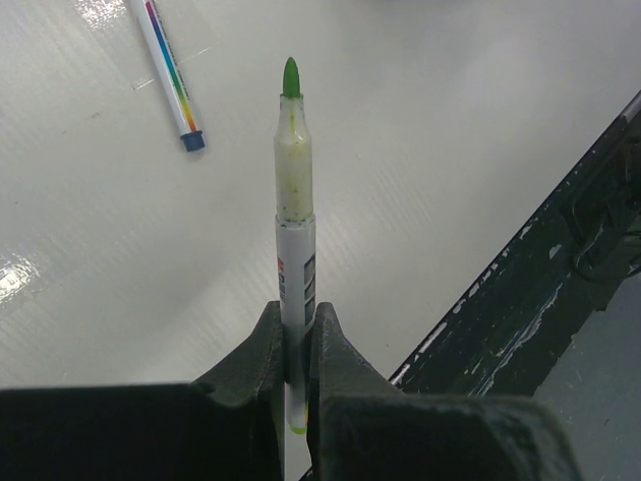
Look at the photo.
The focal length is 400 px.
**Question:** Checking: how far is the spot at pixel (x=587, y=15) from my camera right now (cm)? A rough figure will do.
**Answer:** about 33 centimeters

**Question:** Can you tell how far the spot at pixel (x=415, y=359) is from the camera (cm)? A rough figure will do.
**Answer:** about 26 centimeters

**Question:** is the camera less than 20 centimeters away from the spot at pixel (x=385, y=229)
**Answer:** no

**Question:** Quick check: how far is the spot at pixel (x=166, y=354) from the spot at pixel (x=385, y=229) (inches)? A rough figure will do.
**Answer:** about 6 inches

